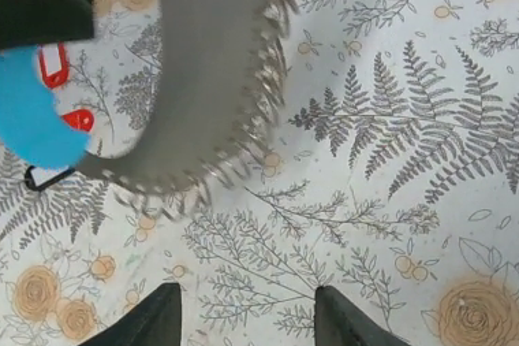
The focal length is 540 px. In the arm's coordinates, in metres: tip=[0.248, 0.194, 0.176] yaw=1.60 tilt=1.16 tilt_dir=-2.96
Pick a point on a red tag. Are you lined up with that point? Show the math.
Red tag: at (51, 56)
Going straight down, the gripper lands at: (349, 335)
Offset right in the picture ~ -0.221 m
Offset up in the picture ~ 0.221 m
Picture right, in the arm's axes = (cos(yaw), sin(yaw)) = (cos(1.60), sin(1.60)) = (-0.029, 1.000)
Picture up, in the arm's axes = (-sin(yaw), cos(yaw)) = (-1.000, -0.029)
Move = offset right * picture right + offset up * picture up = -0.221 * (-0.029, 1.000) + 0.221 * (-1.000, -0.029) = (-0.215, -0.227) m
Goal = tip + move = (0.248, 0.194) + (-0.215, -0.227) = (0.033, -0.033) m
Distance to move = sqrt((-0.215)**2 + (-0.227)**2) = 0.313 m
Lined up (within 0.02 m)? 0.313 >= 0.02, so no
